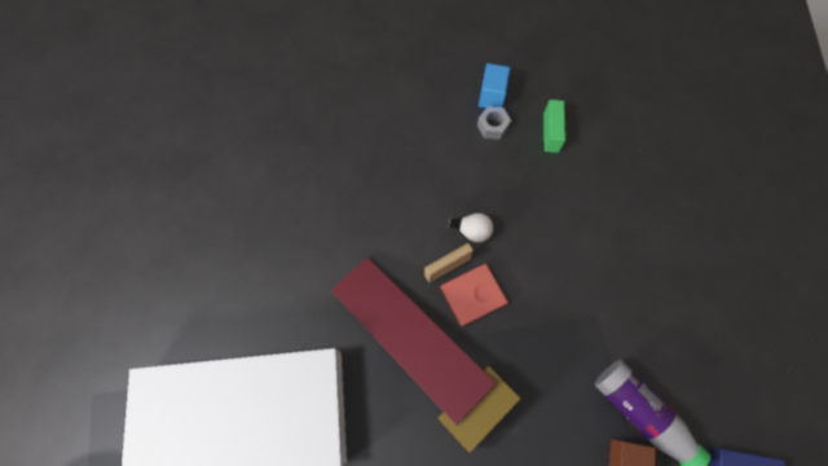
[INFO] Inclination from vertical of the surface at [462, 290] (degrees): 90°
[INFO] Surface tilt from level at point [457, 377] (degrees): 12°
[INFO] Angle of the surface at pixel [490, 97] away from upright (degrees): 1°
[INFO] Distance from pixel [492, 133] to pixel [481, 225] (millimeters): 148 millimeters
